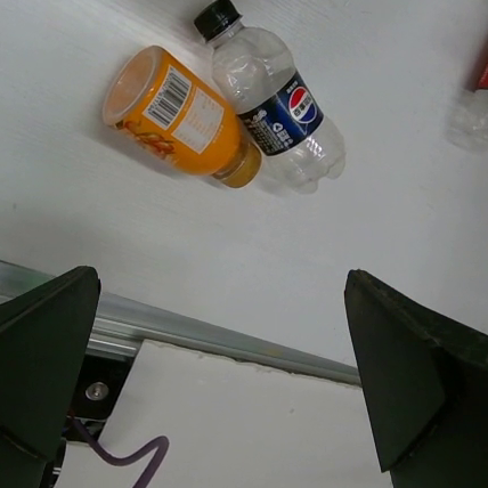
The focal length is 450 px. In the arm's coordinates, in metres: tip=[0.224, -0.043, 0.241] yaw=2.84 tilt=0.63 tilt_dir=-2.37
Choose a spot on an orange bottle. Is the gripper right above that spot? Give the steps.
Orange bottle: pixel (159, 103)
Spot straight below the gripper: (136, 156)
Offset right in the image ≈ 0.008 m
Offset up in the image ≈ 0.045 m
Image right, in the arm's axes = (cos(yaw), sin(yaw)) = (cos(2.84), sin(2.84)) = (-0.955, 0.297)
Image up, in the arm's axes = (-sin(yaw), cos(yaw)) = (-0.297, -0.955)
Move = offset right · image right + offset up · image up = 0.008 · (-0.955, 0.297) + 0.045 · (-0.297, -0.955) = (-0.021, -0.041) m
New position = tip + move = (0.224, -0.043) + (-0.021, -0.041) = (0.203, -0.084) m
Distance to move = √((-0.021)² + (-0.041)²) = 0.046 m
Lined up (within 0.02 m)? 0.046 ≥ 0.02, so no
